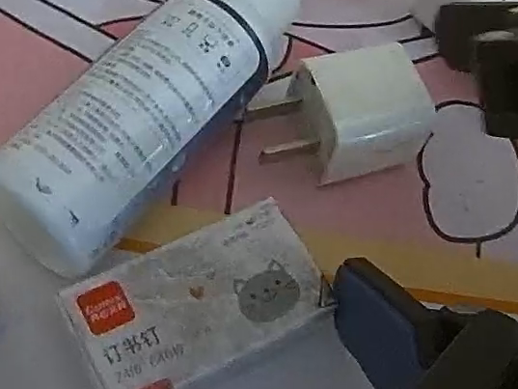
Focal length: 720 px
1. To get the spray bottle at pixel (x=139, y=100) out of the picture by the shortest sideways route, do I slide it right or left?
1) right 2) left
2)
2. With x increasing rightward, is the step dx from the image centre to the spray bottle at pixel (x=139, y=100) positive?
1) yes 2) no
2)
